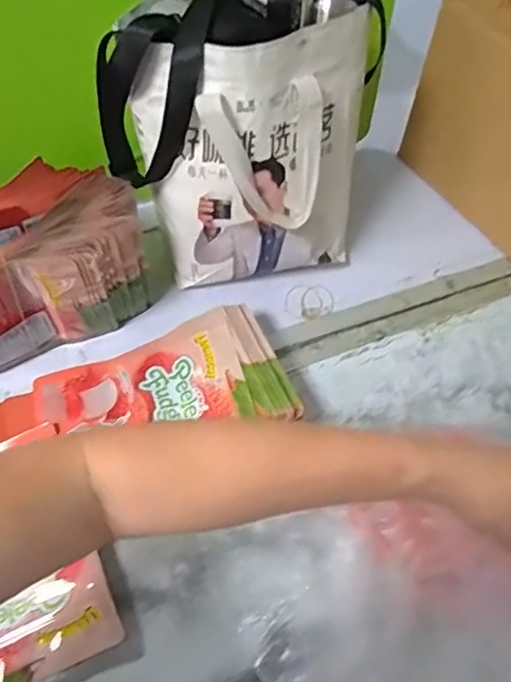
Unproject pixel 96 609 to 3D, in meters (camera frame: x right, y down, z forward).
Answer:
(-0.140, 0.236, 0.480)

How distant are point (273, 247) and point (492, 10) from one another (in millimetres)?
336

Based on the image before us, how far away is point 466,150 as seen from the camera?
71.4 centimetres

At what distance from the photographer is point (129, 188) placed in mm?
594

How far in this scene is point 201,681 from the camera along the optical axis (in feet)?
1.542

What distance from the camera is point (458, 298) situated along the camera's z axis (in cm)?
71.3

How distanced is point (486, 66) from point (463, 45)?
42 mm

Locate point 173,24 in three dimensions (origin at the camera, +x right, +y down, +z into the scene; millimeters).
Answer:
(-70, -270, 508)

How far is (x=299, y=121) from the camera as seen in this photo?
552mm

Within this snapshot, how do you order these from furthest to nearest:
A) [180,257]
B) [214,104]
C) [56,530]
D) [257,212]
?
[180,257] > [257,212] > [214,104] > [56,530]

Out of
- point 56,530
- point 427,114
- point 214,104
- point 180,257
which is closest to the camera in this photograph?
point 56,530

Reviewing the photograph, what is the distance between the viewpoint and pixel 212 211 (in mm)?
609

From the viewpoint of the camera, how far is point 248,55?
0.496m

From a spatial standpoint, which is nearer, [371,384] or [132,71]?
[132,71]

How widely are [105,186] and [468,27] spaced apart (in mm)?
443

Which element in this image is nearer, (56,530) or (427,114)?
(56,530)

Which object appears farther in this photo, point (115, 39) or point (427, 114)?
point (427, 114)

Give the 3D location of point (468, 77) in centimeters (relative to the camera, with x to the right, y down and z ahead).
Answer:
(25.0, -30.7, 68.4)

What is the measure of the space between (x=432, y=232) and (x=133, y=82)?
0.436 m

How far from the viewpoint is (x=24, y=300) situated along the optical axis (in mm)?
571

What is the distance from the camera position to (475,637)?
433mm

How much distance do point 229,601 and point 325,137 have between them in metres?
0.463

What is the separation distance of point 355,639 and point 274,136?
46.6cm
